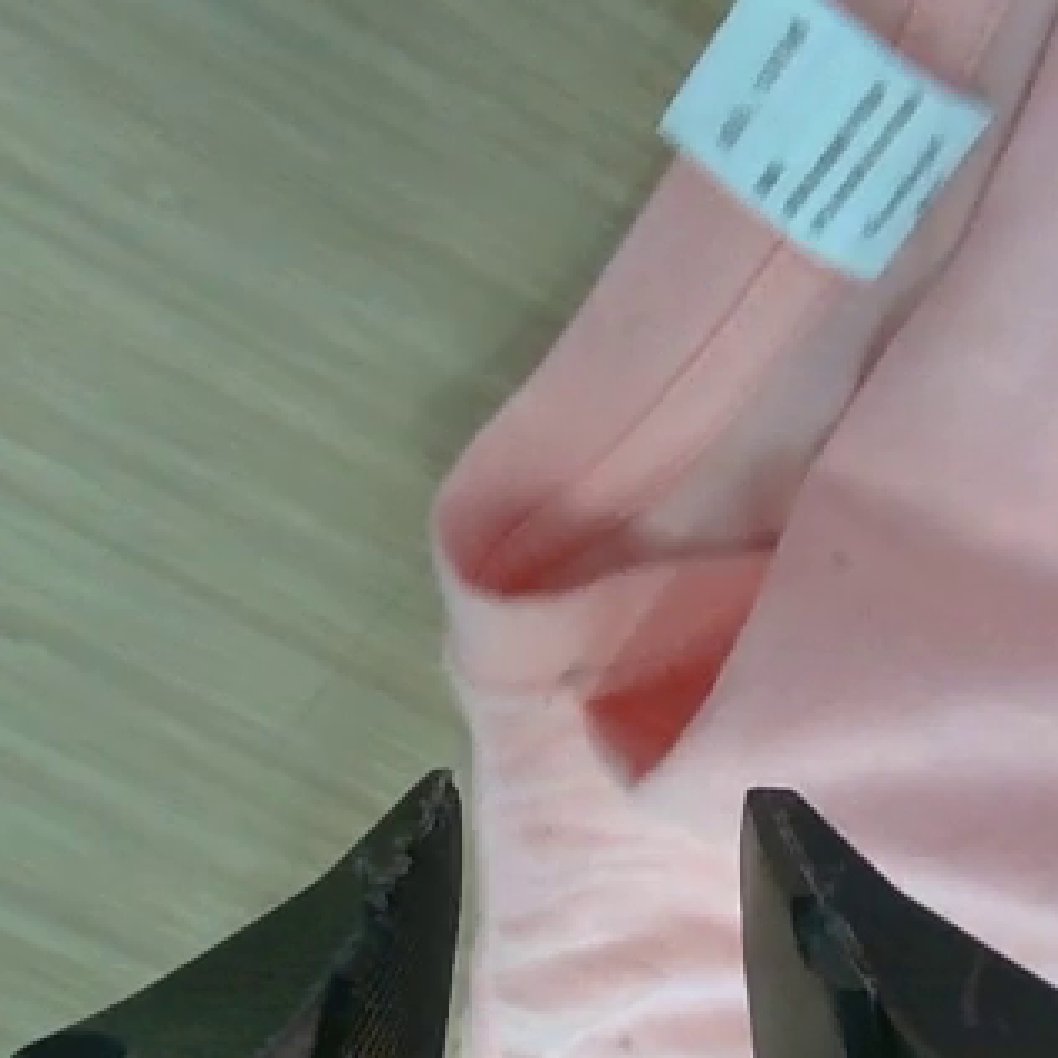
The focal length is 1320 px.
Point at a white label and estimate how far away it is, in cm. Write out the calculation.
Location: (805, 115)
Opposite edges: (711, 44), (930, 203)
Size in the image = √((930 − 711)² + (203 − 44)²) = 271 px
True size ≈ 3.4 cm
Depth = focal length × true size / size in the image = 1320 × 3.4 / 271 = 16.6 cm
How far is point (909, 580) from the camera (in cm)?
19.8
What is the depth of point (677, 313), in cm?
18.3
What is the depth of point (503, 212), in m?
0.179
